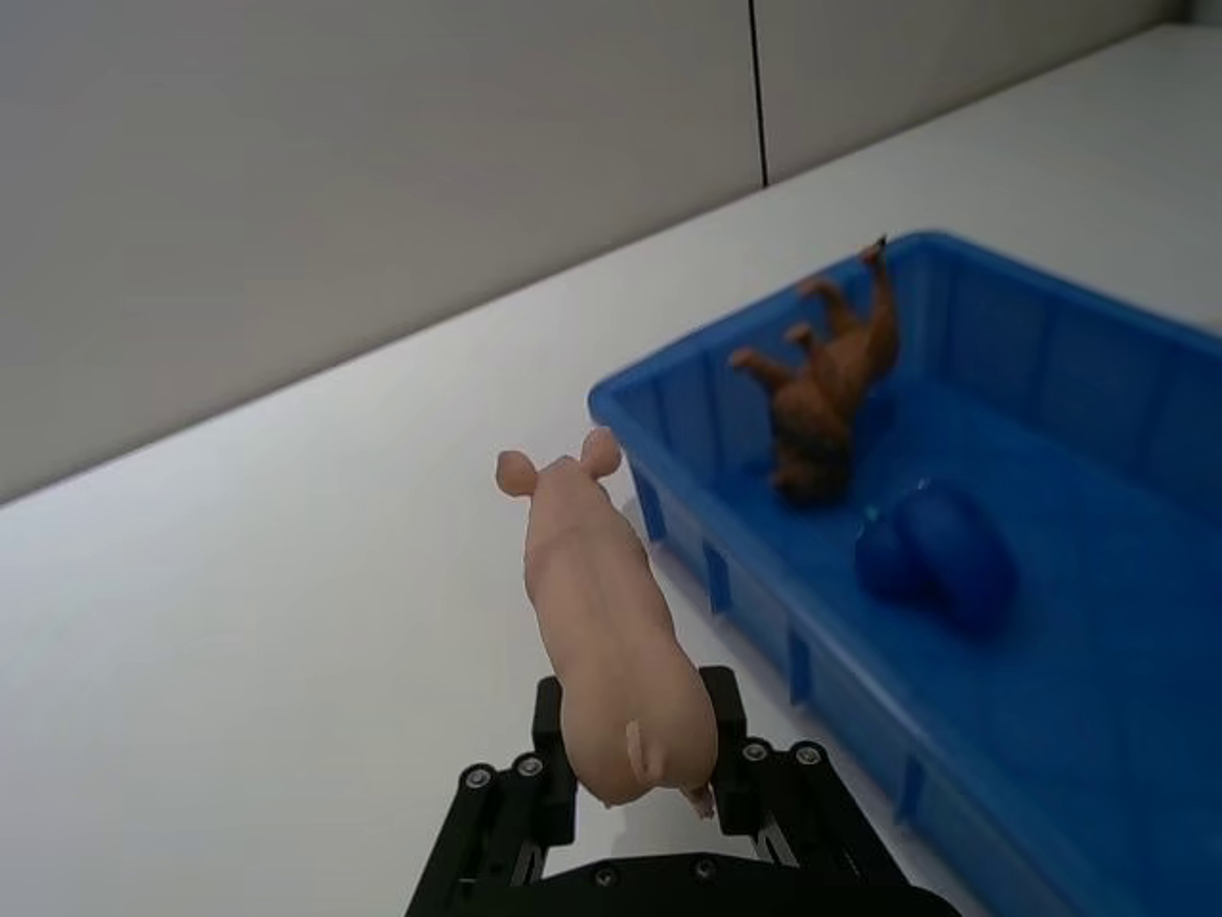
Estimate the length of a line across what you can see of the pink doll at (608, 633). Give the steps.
Real span ≈ 2.7 cm
Endpoints: (545, 650), (671, 617)
Span in the image = sqrt((671 - 545)^2 + (650 - 617)^2) = 130 px
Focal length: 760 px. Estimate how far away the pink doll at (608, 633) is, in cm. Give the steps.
Distance = focal length * real span / span in the image = 760 * 2.7 / 130 = 15.8 cm
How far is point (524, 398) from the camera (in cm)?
41.0
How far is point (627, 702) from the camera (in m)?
0.147
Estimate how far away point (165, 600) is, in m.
0.328
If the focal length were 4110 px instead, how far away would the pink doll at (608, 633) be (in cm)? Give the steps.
Distance = focal length * real span / span in the image = 4110 * 2.7 / 130 = 85.4 cm
